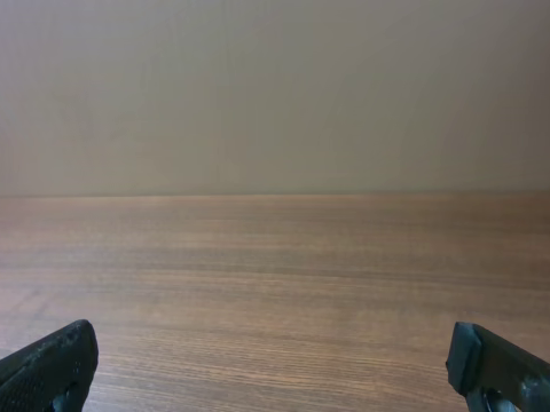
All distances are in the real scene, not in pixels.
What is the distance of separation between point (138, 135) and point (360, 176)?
39.6 cm

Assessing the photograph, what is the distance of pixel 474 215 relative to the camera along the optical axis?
51.7 cm

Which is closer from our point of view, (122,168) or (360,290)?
(360,290)

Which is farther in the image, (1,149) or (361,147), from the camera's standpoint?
(1,149)

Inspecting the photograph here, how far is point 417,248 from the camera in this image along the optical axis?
1.502 ft

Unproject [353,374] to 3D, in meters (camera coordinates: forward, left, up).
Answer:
(0.302, -0.064, -0.138)

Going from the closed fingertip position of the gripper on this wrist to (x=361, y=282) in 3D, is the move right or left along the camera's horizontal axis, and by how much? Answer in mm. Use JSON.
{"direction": "right", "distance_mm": 95}

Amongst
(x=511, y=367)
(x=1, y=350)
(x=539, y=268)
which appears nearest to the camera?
(x=511, y=367)

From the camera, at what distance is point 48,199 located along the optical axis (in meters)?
0.744

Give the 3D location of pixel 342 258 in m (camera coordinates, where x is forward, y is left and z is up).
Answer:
(0.456, -0.083, -0.064)

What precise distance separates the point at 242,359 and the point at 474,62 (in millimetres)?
490

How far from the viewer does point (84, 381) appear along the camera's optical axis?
0.089 meters

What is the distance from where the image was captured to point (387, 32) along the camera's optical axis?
514 millimetres

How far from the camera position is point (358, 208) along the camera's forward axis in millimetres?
572

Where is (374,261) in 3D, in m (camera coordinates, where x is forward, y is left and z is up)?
(0.442, -0.119, -0.066)

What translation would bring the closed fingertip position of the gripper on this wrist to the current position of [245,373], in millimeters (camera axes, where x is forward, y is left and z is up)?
(220, 25, -108)

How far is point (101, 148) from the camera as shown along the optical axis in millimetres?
687

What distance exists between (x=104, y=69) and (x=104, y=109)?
69 mm

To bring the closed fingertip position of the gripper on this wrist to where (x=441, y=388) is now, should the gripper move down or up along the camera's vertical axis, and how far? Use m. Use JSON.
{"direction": "down", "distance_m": 0.106}

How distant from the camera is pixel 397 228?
0.506 meters

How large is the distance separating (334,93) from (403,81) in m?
0.102

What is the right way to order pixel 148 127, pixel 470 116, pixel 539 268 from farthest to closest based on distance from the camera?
pixel 148 127 → pixel 470 116 → pixel 539 268

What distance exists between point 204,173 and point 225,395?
1.437 feet

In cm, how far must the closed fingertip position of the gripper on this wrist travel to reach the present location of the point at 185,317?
31.8

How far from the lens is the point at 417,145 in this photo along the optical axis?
0.576 meters

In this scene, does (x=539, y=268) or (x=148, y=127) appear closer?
(x=539, y=268)

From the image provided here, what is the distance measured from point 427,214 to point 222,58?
0.387m
